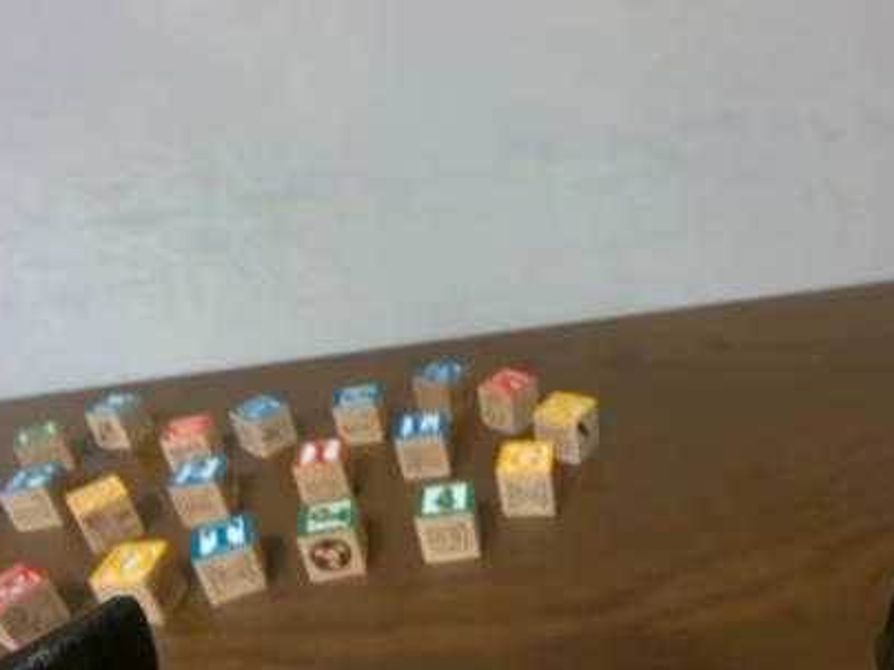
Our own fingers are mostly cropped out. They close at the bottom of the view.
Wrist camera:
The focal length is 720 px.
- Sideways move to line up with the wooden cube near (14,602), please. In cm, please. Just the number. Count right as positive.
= -24
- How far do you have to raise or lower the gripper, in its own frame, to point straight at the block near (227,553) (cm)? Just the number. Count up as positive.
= -15
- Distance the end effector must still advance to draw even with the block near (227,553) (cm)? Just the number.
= 22
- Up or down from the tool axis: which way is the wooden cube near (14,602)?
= down
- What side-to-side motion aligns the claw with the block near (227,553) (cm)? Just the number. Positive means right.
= -14
